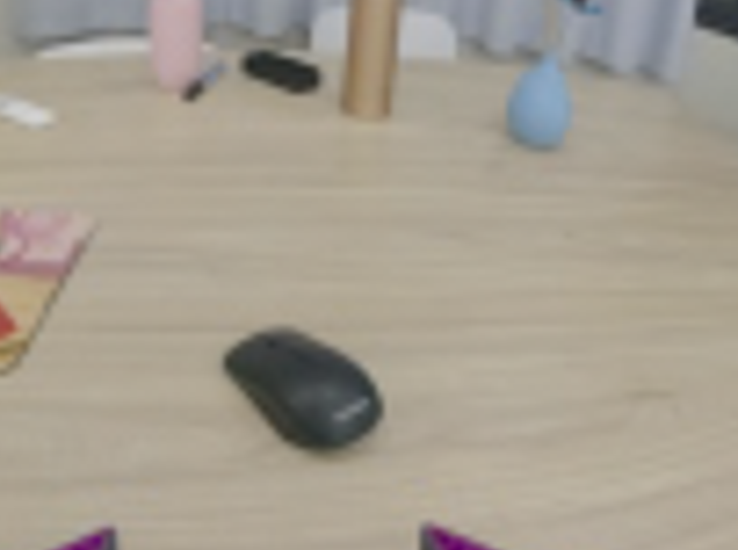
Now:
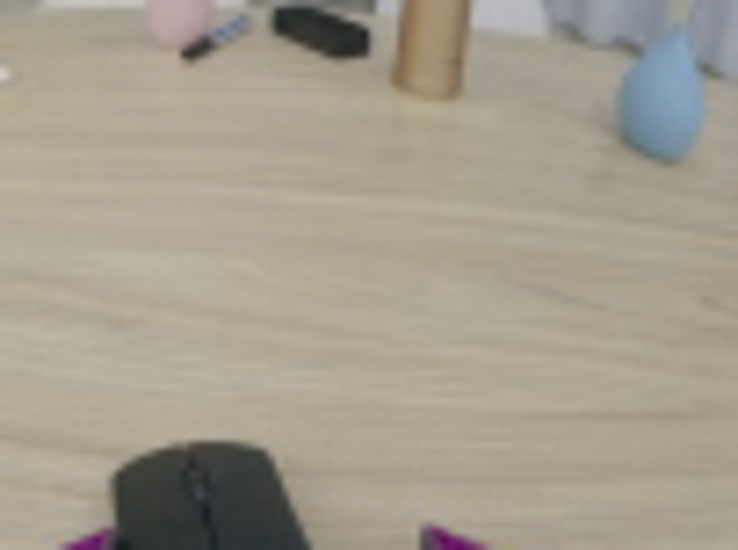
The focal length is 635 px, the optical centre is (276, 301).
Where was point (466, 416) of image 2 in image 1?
[419, 300]
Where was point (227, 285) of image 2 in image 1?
[271, 245]
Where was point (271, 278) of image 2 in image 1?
[295, 240]
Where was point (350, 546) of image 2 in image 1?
[371, 358]
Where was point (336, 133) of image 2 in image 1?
[311, 150]
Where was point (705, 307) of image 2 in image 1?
[567, 241]
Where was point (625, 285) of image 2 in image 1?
[510, 231]
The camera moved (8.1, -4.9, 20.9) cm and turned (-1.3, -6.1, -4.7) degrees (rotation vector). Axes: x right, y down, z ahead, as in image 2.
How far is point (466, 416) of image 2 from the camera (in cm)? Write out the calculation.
In image 1: (419, 300)
Lens distortion: too large to triangulate
Depth ≈ 25.7 cm
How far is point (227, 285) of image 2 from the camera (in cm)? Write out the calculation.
In image 1: (271, 245)
Lens distortion: small
Corrected for the turn = (271, 245) rotated by (1.3, 6.1, 4.7) degrees = (344, 233)
Disparity in x = 344 - 227 = 117 px
Pixels from centre = 344 - 276 = 68 px
Depth = (focal length * move right - pixels from centre * move ahead) / disparity = (635 * 8.1 - 68 * 20.9) / 117 = (5143.5 - 1421.2) / 117 = 3722.3 / 117 = 31.8 cm
